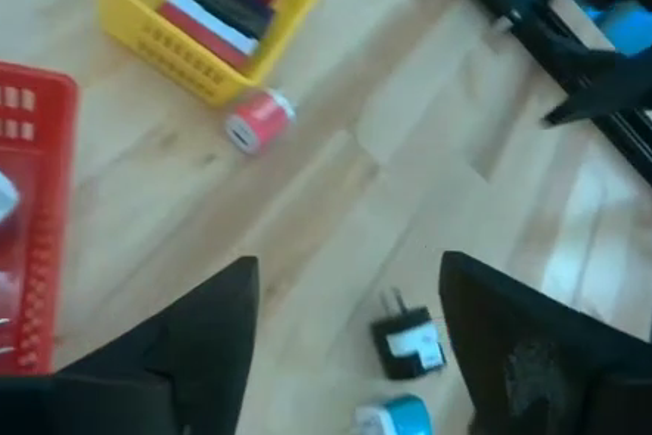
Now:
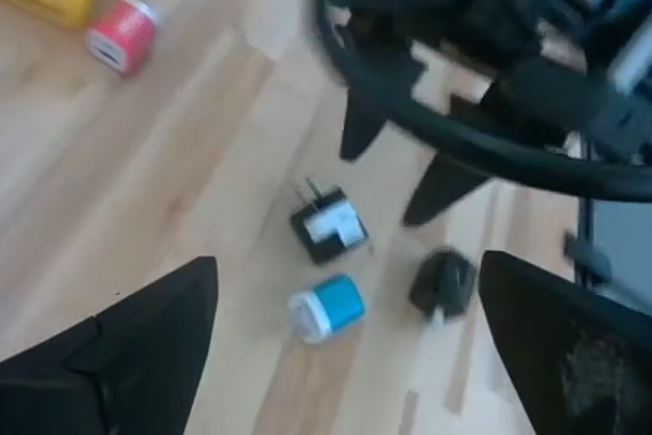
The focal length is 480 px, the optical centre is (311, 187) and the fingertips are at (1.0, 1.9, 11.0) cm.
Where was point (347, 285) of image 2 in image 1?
[419, 408]
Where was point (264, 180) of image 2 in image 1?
[352, 282]
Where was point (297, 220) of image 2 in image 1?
[379, 331]
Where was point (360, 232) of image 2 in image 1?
[440, 357]
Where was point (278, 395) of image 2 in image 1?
out of view
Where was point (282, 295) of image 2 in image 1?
[352, 404]
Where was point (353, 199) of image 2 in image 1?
[437, 324]
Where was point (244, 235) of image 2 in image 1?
[324, 334]
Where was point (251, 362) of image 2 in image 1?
out of view
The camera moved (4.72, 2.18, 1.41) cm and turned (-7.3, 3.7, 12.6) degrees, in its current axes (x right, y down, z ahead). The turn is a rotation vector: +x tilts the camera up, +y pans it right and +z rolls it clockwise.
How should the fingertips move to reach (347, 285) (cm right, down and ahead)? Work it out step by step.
In image 1: (419, 408)
Lens distortion: small
Without the rotation = (419, 408) rotated by (7.3, -3.7, -12.6) degrees = (419, 312)
Disparity in x = 419 − 347 = 72 px
Pixels from centre = 419 − 311 = 108 px
Depth = (focal length × move right − pixels from centre × move ahead) ÷ disparity = (480 × 4.72 − 108 × 1.41) ÷ 72 = (2265.6 − 152.28) ÷ 72 = 2113.32 ÷ 72 = 29.4 cm
Right of the camera = (x − centre x) × depth ÷ focal length = (347 − 311) × 29.4 ÷ 480 = 2.2 cm
Down from the camera = (y − centre y) × depth ÷ focal length = (285 − 187) × 29.4 ÷ 480 = 6.0 cm
From the fingertips = (right, down, depth) − fingertips = (2.2, 6.0, 29.4) − (1.0, 1.9, 11.0) = (1.2, 4.1, 18.4) cm
Would closing now pinch that exact spot? no
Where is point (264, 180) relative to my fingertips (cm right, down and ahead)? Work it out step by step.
In image 1: (352, 282)
Lens distortion: small
Without the rotation = (352, 282) rotated by (7.3, -3.7, -12.6) degrees = (333, 212)
Disparity in x = 333 − 264 = 69 px
Pixels from centre = 333 − 311 = 22 px
Depth = (focal length × move right − pixels from centre × move ahead) ÷ disparity = (480 × 4.72 − 22 × 1.41) ÷ 69 = (2265.6 − 31.02) ÷ 69 = 2234.58 ÷ 69 = 32.4 cm
Right of the camera = (x − centre x) × depth ÷ focal length = (264 − 311) × 32.4 ÷ 480 = -3.2 cm
Down from the camera = (y − centre y) × depth ÷ focal length = (180 − 187) × 32.4 ÷ 480 = -0.5 cm
From the fingertips = (right, down, depth) − fingertips = (-3.2, -0.5, 32.4) − (1.0, 1.9, 11.0) = (-4.2, -2.4, 21.4) cm
Would closing now pinch that exact spot? no
